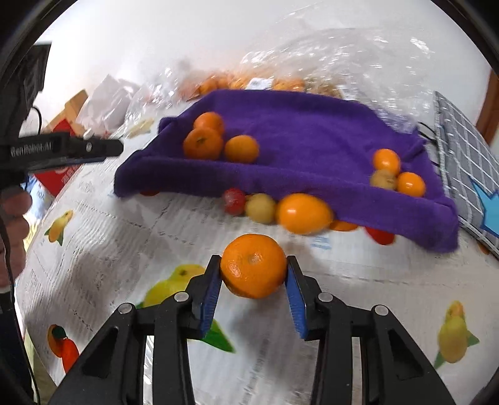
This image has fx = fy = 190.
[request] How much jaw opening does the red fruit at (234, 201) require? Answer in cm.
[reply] Approx. 1.8cm.
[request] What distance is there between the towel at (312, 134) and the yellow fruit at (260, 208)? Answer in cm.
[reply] Approx. 15.0cm.
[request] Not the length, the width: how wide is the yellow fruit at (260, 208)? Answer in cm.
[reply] Approx. 2.5cm.
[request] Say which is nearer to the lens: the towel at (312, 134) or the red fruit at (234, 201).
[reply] The red fruit.
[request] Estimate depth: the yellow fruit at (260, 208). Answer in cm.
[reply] Approx. 14.9cm.
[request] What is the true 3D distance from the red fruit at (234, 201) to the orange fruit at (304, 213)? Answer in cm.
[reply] Approx. 5.7cm.
